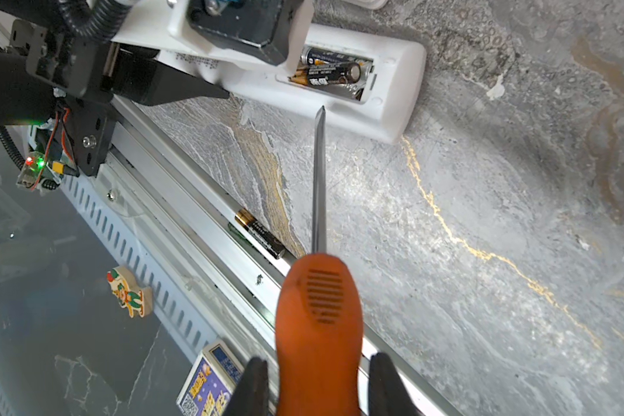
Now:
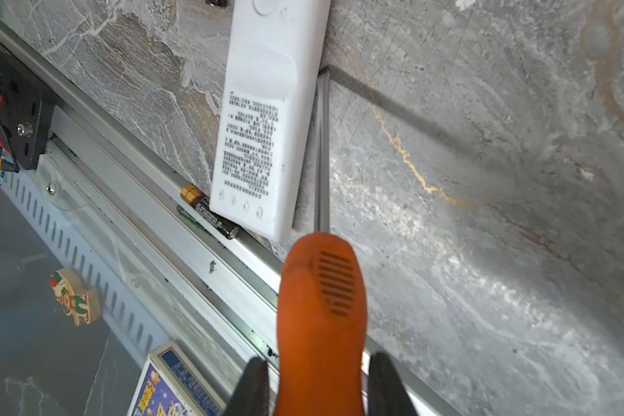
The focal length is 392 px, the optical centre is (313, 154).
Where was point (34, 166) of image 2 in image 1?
[95, 174]
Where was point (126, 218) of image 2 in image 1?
[180, 228]
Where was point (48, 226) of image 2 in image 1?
[105, 227]
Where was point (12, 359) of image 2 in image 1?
[62, 339]
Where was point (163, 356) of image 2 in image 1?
[213, 351]
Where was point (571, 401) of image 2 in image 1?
out of view
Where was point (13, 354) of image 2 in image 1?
[63, 335]
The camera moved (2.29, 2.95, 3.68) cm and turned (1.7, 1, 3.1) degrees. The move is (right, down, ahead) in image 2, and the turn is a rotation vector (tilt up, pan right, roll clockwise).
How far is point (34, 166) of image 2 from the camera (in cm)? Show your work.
In image 1: (95, 174)
Lens distortion: small
Corrected for the turn = (95, 174) rotated by (-1.7, -1, -3.1) degrees = (87, 198)
Disparity in x = 87 - 34 = 53 px
Pixels from centre = 87 - 313 = -226 px
Depth = (focal length · move right - pixels from centre · move ahead) / disparity = (392 · 2.29 - (-226) · 3.68) / 53 = (897.68 - (-831.68)) / 53 = 1729.36 / 53 = 32.6 cm
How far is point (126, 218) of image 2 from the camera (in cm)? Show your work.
In image 1: (180, 228)
Lens distortion: small
Corrected for the turn = (180, 228) rotated by (-1.7, -1, -3.1) degrees = (176, 248)
Disparity in x = 176 - 126 = 50 px
Pixels from centre = 176 - 313 = -137 px
Depth = (focal length · move right - pixels from centre · move ahead) / disparity = (392 · 2.29 - (-137) · 3.68) / 50 = (897.68 - (-504.16)) / 50 = 1401.84 / 50 = 28.0 cm
